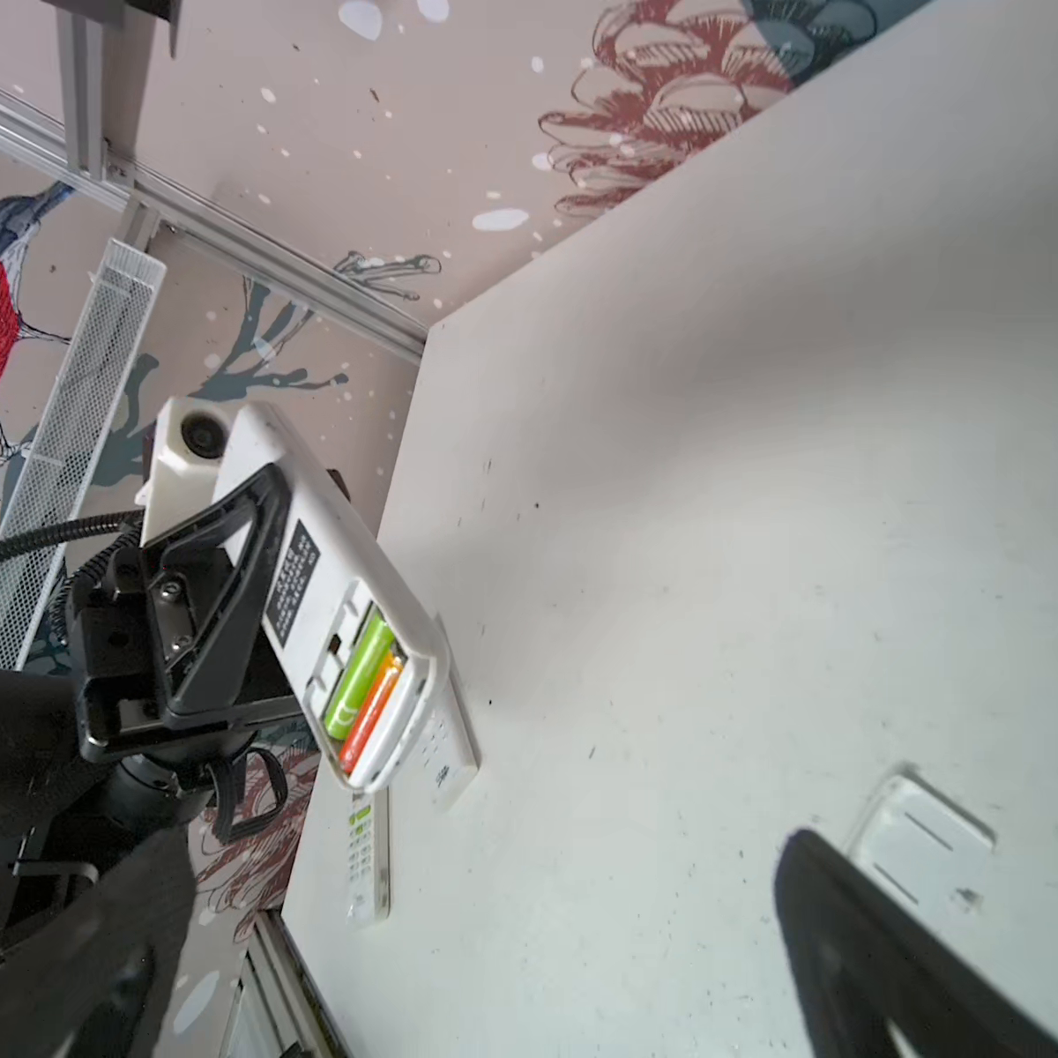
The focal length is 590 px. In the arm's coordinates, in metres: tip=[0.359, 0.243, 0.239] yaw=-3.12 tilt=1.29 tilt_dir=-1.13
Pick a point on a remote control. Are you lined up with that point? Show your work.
Remote control: pixel (339, 605)
Going straight down, the gripper lands at: (1006, 905)
Error right in the picture ≈ -0.057 m
Error up in the picture ≈ 0.063 m
Picture right, in the arm's axes = (cos(yaw), sin(yaw)) = (cos(-3.12), sin(-3.12)) = (-1.000, -0.022)
Picture up, in the arm's axes = (-sin(yaw), cos(yaw)) = (0.022, -1.000)
Move = error right · picture right + error up · picture up = -0.057 · (-1.000, -0.022) + 0.063 · (0.022, -1.000) = (0.058, -0.062) m
Target = tip + move = (0.359, 0.243) + (0.058, -0.062) = (0.417, 0.181) m
Length of the move = √(0.058² + (-0.062)²) = 0.085 m
Lined up (within 0.02 m)? 0.085 ≥ 0.02, so no
